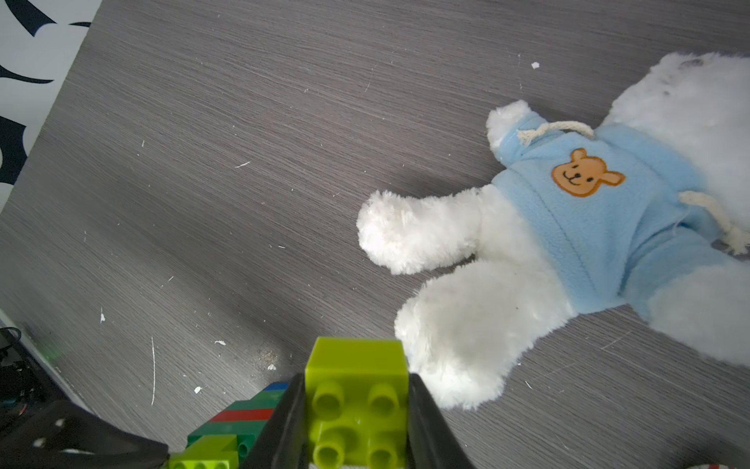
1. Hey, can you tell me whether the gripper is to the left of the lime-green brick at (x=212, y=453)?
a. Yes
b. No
b. No
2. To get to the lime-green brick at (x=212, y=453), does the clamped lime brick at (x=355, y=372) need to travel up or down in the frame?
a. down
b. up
a. down
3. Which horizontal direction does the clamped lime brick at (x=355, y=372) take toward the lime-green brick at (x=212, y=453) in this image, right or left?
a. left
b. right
a. left
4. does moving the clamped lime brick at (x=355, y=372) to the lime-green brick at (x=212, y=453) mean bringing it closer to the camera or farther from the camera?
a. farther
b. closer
a. farther
